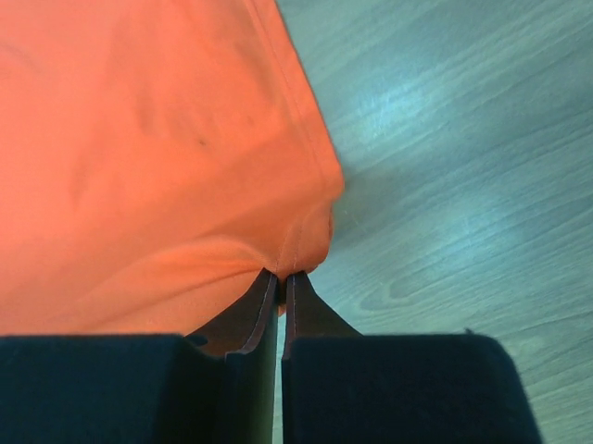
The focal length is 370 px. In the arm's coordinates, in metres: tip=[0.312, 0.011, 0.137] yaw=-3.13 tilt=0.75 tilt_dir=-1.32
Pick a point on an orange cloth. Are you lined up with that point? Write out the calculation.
Orange cloth: pixel (170, 166)
Going straight down, the gripper lands at: (326, 228)
Offset right in the image ≈ -0.120 m
Offset up in the image ≈ 0.045 m
Image right, in the arm's axes = (cos(yaw), sin(yaw)) = (cos(-3.13), sin(-3.13)) = (-1.000, -0.012)
Image up, in the arm's axes = (-sin(yaw), cos(yaw)) = (0.012, -1.000)
Move = offset right · image right + offset up · image up = -0.120 · (-1.000, -0.012) + 0.045 · (0.012, -1.000) = (0.121, -0.044) m
New position = tip + move = (0.312, 0.011) + (0.121, -0.044) = (0.433, -0.033) m
Distance to move = √(0.121² + (-0.044)²) = 0.129 m
Lined up (within 0.02 m)? 0.129 ≥ 0.02, so no
